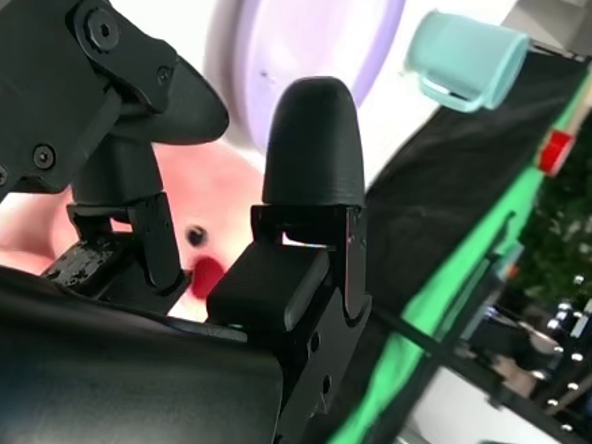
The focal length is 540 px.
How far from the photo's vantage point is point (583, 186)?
12.306ft

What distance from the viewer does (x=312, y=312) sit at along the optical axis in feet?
0.376

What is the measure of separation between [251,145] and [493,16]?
1.687 feet

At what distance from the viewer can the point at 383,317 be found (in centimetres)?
90.0

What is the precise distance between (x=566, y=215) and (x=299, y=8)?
4041 mm

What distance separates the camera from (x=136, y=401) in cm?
6.6

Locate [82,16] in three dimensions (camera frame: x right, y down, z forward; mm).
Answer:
(-33, -32, 84)

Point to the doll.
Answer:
[205,245]

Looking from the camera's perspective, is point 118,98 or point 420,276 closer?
point 118,98

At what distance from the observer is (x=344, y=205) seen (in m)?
0.124

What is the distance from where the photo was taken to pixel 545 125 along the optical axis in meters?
1.054

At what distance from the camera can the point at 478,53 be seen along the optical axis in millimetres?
513

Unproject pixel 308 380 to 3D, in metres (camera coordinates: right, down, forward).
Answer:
(0.003, 0.033, 0.109)

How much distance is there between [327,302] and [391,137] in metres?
0.535

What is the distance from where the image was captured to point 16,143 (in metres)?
0.074

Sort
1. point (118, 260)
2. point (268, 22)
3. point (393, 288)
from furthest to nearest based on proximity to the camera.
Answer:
point (393, 288) → point (268, 22) → point (118, 260)

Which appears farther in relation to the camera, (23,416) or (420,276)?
(420,276)

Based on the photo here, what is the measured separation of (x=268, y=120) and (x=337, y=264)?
0.271m
